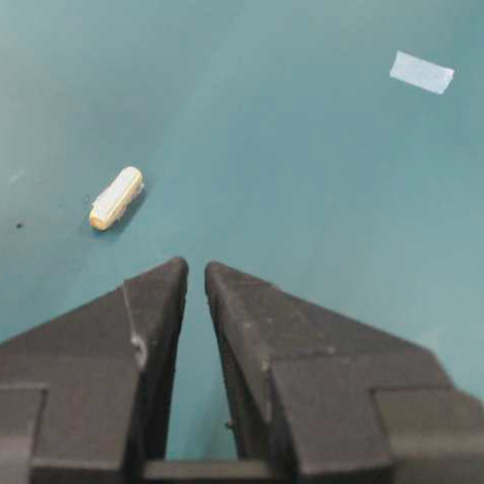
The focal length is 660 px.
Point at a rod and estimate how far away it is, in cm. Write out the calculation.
Pixel: (116, 198)
Edges: (105, 188), (126, 208)
Span in the image = sqrt((126 - 105)^2 + (208 - 188)^2) = 29 px
Actual span: about 1.0 cm
Distance from the camera = focal length * actual span / span in the image = 660 * 1.0 / 29 = 22.8 cm
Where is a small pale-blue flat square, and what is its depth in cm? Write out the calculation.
Pixel: (422, 71)
Edges: (392, 64), (450, 83)
Span in the image = sqrt((450 - 392)^2 + (83 - 64)^2) = 61 px
Actual span: about 2.8 cm
Distance from the camera = focal length * actual span / span in the image = 660 * 2.8 / 61 = 30.3 cm
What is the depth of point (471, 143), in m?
0.289
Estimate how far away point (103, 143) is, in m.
0.243
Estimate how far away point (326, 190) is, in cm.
25.7
